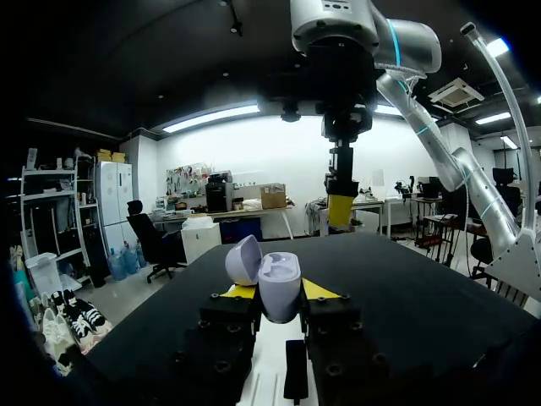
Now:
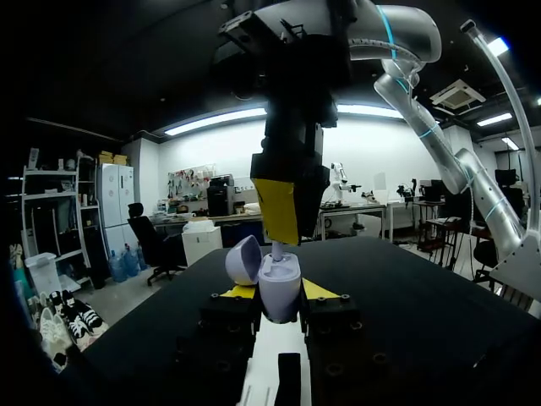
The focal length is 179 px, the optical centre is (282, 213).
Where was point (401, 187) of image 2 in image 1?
[398, 183]
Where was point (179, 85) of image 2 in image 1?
[177, 82]
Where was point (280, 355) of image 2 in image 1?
[287, 342]
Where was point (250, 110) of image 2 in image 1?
[248, 106]
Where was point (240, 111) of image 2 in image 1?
[238, 107]
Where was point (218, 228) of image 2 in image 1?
[217, 225]
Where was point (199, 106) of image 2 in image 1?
[198, 104]
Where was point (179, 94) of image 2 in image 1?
[177, 91]
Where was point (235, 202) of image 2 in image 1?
[233, 198]
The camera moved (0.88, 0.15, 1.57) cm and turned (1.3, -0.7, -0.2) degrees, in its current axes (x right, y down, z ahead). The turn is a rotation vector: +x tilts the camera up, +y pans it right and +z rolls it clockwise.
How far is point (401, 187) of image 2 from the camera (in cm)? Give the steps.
In image 1: (398, 183)
Lens distortion: too large to triangulate
Depth by eye: about 257.6 cm
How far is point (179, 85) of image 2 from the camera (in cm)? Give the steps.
In image 1: (177, 82)
Lens distortion: too large to triangulate
Depth by eye: about 220.1 cm
